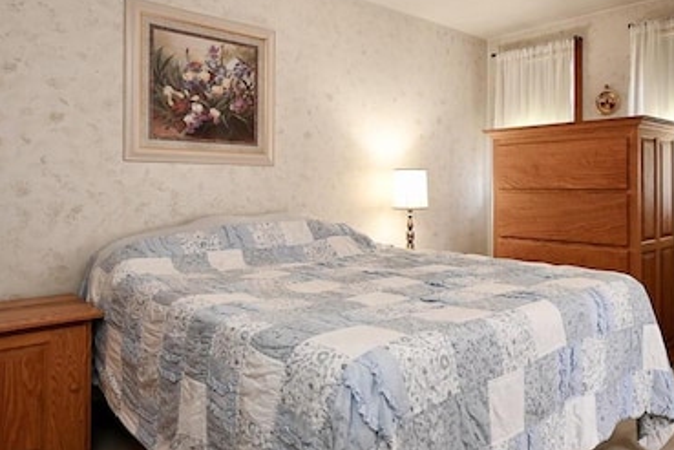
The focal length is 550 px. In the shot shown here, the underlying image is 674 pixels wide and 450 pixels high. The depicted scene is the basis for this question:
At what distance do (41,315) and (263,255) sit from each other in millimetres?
1001

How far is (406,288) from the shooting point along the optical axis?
7.32ft

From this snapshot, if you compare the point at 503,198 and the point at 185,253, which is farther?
the point at 503,198

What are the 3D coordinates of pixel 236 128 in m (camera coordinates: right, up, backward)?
(-0.58, 0.59, -3.49)

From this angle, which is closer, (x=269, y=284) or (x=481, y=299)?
(x=481, y=299)

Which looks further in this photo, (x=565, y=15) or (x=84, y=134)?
(x=565, y=15)

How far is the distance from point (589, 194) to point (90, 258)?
2930mm

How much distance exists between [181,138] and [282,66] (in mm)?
821

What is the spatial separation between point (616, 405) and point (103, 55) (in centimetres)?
294

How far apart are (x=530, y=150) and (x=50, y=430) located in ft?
10.3

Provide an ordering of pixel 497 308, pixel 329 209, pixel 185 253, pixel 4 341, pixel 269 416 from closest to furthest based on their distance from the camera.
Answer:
pixel 269 416
pixel 497 308
pixel 4 341
pixel 185 253
pixel 329 209

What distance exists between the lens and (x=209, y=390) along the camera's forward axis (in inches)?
69.4

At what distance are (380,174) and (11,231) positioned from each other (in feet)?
7.51

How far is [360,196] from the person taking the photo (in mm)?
4077

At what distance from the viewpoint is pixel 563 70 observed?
167 inches

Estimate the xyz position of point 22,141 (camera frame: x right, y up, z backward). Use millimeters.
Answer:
(-1434, 399, -2873)

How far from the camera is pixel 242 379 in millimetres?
1601

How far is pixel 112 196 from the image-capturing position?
123 inches

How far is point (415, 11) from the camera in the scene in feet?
13.8

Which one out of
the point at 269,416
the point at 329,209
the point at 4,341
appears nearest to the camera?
the point at 269,416

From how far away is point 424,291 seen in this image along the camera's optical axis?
2135mm

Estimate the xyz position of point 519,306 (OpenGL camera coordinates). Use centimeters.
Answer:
(62, -27, -178)

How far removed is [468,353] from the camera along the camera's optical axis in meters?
1.52
